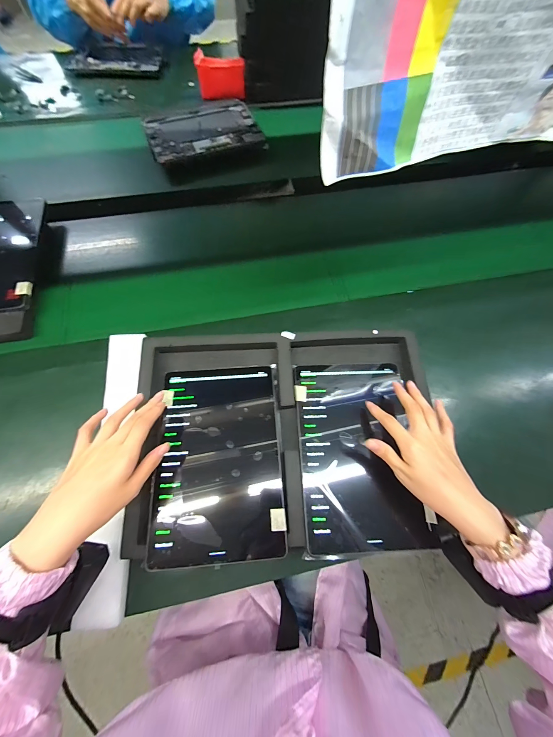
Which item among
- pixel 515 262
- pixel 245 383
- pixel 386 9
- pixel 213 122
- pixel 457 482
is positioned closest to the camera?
pixel 386 9

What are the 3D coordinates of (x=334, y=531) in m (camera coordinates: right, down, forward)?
(0.071, 0.200, 0.332)

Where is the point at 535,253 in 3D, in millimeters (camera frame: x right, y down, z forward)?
(502, -223, 525)

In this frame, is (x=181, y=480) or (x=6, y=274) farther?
(x=6, y=274)

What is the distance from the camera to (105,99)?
70.7cm

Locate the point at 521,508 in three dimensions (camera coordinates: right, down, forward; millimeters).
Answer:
(406, 232, 449)

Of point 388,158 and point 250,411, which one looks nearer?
point 388,158

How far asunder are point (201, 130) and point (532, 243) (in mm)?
754

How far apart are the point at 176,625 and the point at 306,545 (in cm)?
31.9

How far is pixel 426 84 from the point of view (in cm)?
20.9

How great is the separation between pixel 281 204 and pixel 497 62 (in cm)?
45.7

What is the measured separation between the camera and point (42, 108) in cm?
67.7

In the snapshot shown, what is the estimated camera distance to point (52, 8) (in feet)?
2.291

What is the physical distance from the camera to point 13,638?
221mm

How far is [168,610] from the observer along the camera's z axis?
47.7cm

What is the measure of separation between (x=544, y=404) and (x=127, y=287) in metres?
0.769

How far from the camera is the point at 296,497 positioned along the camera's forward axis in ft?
1.149

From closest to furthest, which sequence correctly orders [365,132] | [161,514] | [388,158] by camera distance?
[365,132]
[388,158]
[161,514]

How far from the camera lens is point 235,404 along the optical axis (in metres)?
0.407

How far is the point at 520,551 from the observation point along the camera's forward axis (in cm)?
25.0

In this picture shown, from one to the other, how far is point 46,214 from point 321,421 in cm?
64.2

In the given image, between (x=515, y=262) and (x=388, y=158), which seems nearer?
(x=388, y=158)

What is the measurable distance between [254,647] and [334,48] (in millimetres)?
614
